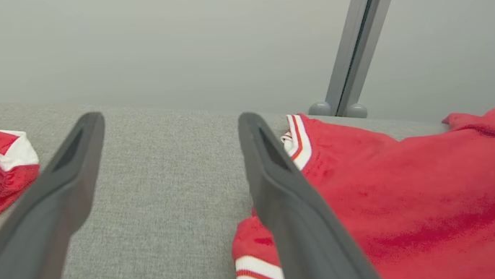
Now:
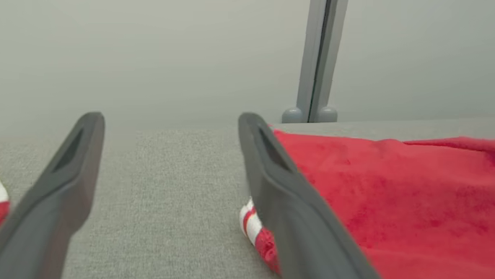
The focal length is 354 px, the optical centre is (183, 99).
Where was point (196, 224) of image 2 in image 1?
[230, 206]
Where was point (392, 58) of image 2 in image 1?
[432, 60]
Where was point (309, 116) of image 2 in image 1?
[337, 109]
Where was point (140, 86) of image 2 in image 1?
[167, 66]
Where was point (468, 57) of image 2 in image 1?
out of view
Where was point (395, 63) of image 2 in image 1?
[434, 64]
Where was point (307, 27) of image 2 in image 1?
[346, 19]
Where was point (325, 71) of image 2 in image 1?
[360, 67]
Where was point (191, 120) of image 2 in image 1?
[216, 105]
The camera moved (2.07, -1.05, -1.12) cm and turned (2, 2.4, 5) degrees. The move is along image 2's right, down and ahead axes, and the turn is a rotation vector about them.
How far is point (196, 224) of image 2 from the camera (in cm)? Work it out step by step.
Same point in image 1: (230, 206)
Lens distortion: small
Without the rotation = (230, 206) rotated by (-2, -2.4, -5) degrees = (225, 215)
Shift in x = 225 - 196 = 29 px
Pixels from centre = 225 - 183 = 42 px
Depth = (focal length · move right - pixels from centre · move ahead) / shift = (354 · 2.07 - 42 · (-1.12)) / 29 = (732.78 - (-47.04)) / 29 = 779.82 / 29 = 26.9 cm
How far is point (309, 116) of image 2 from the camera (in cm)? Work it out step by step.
Same point in image 1: (337, 109)
Lens distortion: small
Without the rotation = (337, 109) rotated by (-2, -2.4, -5) degrees = (321, 108)
Shift in x = 321 - 309 = 12 px
Pixels from centre = 321 - 183 = 138 px
Depth = (focal length · move right - pixels from centre · move ahead) / shift = (354 · 2.07 - 138 · (-1.12)) / 12 = (732.78 - (-154.56)) / 12 = 887.34 / 12 = 73.9 cm
